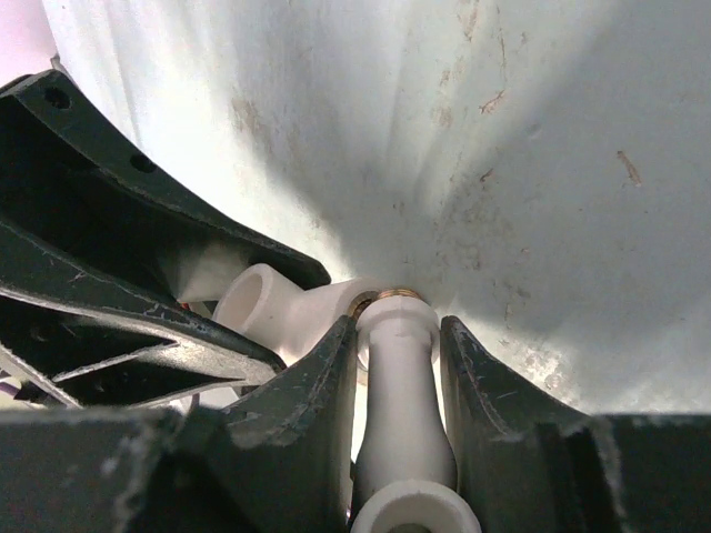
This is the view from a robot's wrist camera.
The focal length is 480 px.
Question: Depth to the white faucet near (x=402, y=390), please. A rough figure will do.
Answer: Depth: 4 in.

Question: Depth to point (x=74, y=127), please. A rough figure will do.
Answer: Depth: 7 in.

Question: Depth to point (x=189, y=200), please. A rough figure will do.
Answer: Depth: 7 in.

